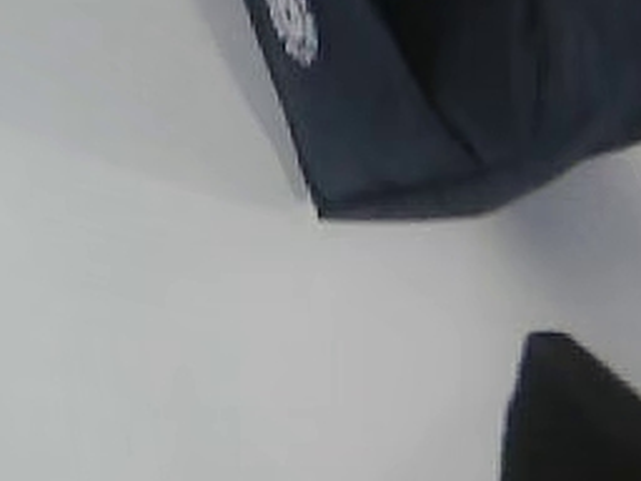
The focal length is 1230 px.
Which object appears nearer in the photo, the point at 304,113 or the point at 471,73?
the point at 471,73

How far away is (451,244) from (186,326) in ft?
0.323

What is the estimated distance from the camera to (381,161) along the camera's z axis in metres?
0.366

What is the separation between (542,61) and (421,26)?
0.140 ft

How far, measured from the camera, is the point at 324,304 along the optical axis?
43.5 cm

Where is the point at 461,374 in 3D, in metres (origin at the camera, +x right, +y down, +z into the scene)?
(0.049, 0.046, 0.445)

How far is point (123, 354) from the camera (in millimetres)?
421

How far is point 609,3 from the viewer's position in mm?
274

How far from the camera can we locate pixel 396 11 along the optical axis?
1.064 feet

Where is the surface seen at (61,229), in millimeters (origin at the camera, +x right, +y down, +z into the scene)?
(-88, -3, 417)

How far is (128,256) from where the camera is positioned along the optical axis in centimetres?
42.2

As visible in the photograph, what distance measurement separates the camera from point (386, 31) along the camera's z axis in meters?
0.325

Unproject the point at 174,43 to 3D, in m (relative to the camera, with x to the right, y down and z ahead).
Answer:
(-0.051, -0.069, 0.425)

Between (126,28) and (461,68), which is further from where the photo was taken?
(126,28)

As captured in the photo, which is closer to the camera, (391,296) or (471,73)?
(471,73)

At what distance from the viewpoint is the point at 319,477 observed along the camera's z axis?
0.434 meters

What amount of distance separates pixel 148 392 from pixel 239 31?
12.9cm

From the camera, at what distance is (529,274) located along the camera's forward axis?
451 millimetres

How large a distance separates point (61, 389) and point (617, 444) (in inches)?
13.24

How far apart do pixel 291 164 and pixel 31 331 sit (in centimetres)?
10.6

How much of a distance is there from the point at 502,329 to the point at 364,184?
3.68 inches
